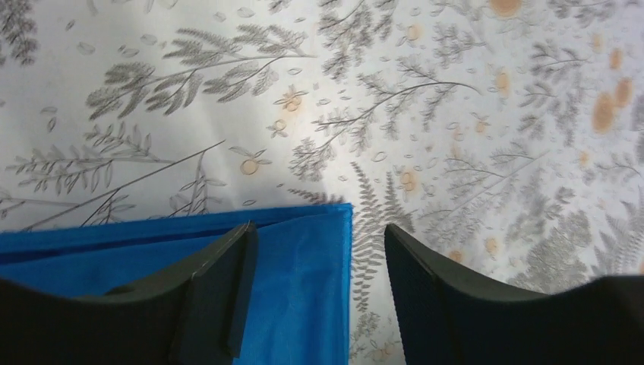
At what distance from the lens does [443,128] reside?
23.1 centimetres

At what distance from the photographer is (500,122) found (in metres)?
0.256

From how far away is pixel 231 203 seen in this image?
170 mm

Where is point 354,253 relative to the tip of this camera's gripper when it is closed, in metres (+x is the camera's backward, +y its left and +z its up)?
(-0.059, -0.022, -0.024)

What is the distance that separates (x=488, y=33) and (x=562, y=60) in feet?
0.321

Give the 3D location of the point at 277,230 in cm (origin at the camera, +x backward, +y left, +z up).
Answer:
(-17.9, 2.5, -2.4)

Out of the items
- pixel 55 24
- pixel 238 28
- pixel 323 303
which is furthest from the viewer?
pixel 323 303

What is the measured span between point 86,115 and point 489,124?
0.257 metres

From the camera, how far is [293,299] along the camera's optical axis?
188 millimetres

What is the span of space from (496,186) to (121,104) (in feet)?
0.857

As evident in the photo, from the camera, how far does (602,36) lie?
30.6 centimetres

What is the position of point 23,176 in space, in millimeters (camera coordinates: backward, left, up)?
(-132, 123, 4)

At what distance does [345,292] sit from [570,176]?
25.8 cm

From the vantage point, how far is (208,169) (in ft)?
0.537

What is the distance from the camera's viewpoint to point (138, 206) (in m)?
0.152

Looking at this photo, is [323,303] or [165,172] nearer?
[165,172]

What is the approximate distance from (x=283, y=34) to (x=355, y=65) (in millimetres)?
46

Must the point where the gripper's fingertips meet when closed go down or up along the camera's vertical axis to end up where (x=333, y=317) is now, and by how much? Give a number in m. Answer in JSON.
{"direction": "down", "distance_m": 0.062}

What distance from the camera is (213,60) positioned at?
0.521ft

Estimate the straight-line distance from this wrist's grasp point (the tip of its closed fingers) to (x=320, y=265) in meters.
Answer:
0.052

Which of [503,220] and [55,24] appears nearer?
[55,24]

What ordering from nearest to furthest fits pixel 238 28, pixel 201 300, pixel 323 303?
pixel 201 300 → pixel 238 28 → pixel 323 303

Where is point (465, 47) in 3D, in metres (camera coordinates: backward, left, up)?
(-0.231, -0.101, 0.098)

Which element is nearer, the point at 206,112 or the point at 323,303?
the point at 206,112

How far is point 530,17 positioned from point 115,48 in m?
0.291

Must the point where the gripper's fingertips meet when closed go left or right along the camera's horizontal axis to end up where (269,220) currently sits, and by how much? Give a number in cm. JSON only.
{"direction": "left", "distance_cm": 2.7}

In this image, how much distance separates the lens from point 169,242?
0.157 m
